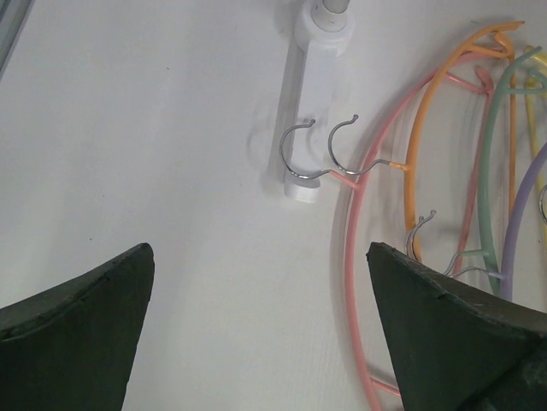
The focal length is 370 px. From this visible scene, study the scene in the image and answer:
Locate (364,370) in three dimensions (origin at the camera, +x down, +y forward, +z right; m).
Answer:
(0.137, 0.305, 0.076)

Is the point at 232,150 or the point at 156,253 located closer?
the point at 156,253

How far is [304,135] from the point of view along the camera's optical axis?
13.12 inches

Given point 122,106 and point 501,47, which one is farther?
point 501,47

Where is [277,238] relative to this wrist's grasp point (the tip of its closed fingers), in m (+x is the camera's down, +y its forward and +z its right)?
(0.011, 0.178, 0.008)

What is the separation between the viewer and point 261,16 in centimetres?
38.1

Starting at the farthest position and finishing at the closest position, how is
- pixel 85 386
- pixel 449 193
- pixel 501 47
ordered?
pixel 501 47 → pixel 449 193 → pixel 85 386

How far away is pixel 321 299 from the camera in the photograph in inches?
12.57

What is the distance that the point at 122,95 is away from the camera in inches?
13.39

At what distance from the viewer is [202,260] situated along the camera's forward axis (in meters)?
0.314

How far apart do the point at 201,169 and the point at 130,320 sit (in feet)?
0.738

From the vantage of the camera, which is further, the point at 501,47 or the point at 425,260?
the point at 501,47

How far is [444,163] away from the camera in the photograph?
0.368 metres

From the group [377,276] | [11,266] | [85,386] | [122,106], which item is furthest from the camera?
[122,106]

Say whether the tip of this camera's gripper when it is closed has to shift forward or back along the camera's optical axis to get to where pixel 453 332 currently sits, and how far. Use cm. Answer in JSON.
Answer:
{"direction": "back", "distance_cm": 6.5}

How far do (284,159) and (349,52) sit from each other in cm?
15.6

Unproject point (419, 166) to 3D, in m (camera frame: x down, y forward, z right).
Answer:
(-0.038, 0.363, 0.143)

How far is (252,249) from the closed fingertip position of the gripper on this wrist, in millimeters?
174

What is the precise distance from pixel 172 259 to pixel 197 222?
3.8 centimetres

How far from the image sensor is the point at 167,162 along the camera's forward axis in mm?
330

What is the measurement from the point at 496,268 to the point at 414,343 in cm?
27.1

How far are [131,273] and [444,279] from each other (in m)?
0.097

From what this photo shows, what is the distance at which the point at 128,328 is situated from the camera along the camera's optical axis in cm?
11.9

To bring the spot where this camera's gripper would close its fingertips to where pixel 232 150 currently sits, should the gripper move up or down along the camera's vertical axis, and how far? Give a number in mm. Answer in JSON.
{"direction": "up", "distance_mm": 70}

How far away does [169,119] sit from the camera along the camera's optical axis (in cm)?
34.1

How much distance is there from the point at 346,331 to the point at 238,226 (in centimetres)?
13.0

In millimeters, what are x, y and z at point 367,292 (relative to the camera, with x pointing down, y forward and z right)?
(77, 327, 83)
